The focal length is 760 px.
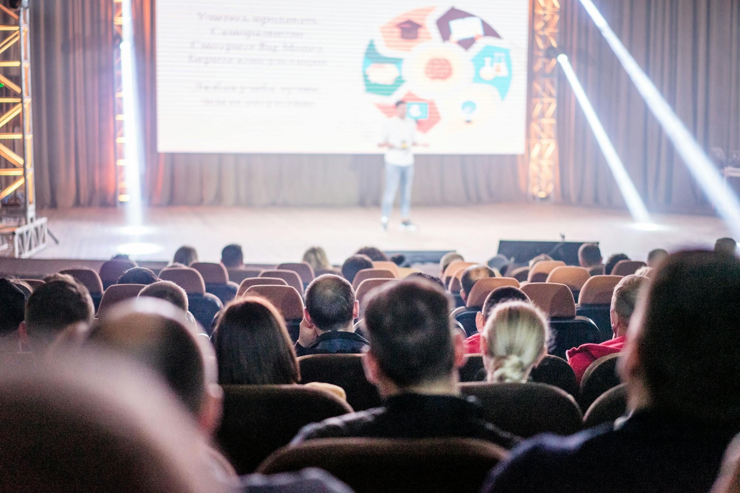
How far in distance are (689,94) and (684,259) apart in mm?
11981

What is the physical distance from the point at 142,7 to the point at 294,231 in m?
4.09

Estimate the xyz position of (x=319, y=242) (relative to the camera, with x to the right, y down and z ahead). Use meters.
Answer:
(-0.52, -0.05, 7.86)

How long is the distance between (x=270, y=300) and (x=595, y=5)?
1003cm

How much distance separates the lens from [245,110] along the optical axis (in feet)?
32.0

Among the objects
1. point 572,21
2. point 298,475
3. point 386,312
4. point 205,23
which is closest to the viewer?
point 298,475

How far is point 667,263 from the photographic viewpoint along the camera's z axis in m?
1.08

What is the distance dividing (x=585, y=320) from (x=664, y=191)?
957 centimetres

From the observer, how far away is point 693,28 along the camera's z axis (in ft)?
38.8

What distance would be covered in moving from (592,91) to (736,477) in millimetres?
11594

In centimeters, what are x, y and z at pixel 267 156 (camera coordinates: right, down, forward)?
(-148, -130, 1100)

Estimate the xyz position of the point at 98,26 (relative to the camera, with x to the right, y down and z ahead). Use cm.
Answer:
(-359, -291, 1004)

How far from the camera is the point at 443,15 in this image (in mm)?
10195

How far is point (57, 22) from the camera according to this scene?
9.95 meters

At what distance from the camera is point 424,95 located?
33.5 feet

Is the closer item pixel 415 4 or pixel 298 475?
pixel 298 475

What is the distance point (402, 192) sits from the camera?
28.4 feet

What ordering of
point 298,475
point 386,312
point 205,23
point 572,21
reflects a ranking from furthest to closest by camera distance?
point 572,21 > point 205,23 > point 386,312 > point 298,475

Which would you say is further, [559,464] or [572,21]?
[572,21]

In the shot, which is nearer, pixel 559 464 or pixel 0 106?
pixel 559 464

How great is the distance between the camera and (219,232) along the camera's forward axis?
8320 mm

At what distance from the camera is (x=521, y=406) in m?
1.66

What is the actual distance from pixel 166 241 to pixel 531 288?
506 centimetres
